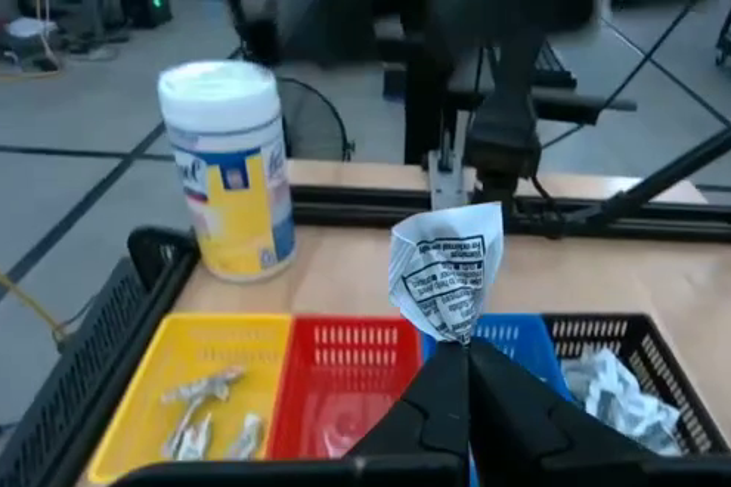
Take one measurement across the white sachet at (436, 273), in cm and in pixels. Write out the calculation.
Physical span ≈ 2.4 cm
Endpoints: (389, 273), (495, 273)
Span in the image = 495 - 389 = 106 px
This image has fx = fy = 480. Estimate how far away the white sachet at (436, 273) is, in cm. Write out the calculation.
Distance from the camera = focal length * physical span / span in the image = 480 * 2.4 / 106 = 10.9 cm
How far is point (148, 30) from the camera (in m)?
4.138
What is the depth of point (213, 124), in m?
0.421
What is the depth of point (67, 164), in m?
2.374
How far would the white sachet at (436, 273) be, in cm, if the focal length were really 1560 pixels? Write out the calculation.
Distance from the camera = focal length * physical span / span in the image = 1560 * 2.4 / 106 = 35.3 cm
